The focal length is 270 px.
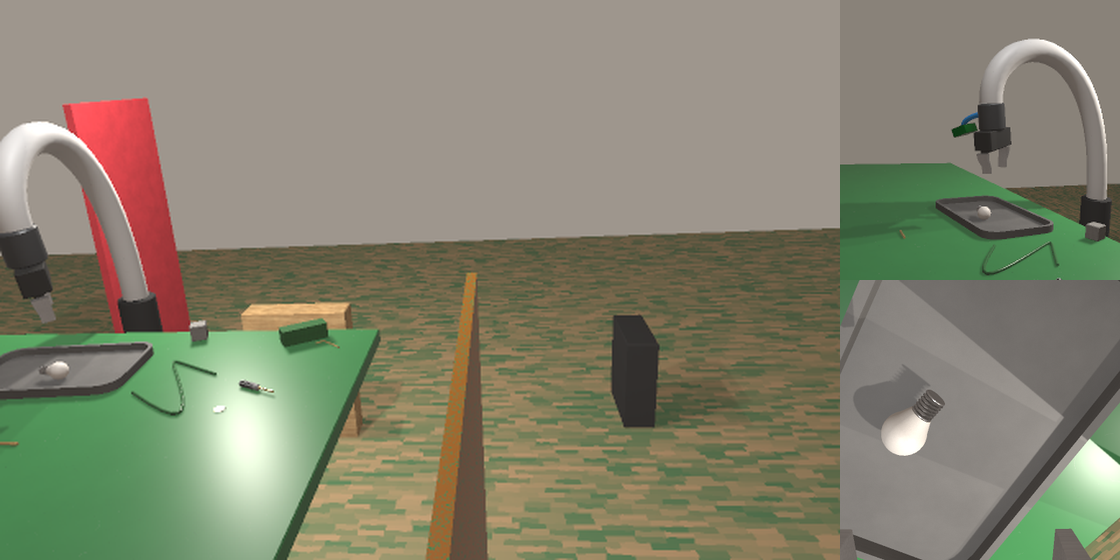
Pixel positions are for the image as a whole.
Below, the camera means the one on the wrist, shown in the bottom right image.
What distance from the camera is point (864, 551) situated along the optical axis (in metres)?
0.243

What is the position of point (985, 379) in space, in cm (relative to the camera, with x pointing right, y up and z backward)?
(0.4, 3.1, -20.5)

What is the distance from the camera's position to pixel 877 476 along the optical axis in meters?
0.229

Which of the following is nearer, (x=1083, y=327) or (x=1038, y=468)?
(x=1083, y=327)

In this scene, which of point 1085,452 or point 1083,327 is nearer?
point 1083,327

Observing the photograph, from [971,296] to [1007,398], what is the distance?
0.078 metres

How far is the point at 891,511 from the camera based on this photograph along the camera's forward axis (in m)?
0.244

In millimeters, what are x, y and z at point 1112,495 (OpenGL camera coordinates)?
(128, -72, -262)

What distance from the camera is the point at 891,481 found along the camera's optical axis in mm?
232

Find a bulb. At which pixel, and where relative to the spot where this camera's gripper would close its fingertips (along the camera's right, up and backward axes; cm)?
[911,424], offset (-3.7, 5.0, -7.6)

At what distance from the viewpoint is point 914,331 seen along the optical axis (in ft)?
0.613

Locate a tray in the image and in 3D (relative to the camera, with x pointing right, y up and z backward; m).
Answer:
(992, 424), at (0.010, -0.003, -0.219)

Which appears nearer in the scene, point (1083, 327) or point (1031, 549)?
point (1083, 327)

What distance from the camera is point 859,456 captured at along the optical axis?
22.0cm

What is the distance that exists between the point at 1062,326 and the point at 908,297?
10.9cm

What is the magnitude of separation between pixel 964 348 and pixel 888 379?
0.061m

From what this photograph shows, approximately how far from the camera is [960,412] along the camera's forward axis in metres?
0.213

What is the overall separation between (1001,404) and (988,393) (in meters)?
0.014

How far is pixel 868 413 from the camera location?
20.7cm
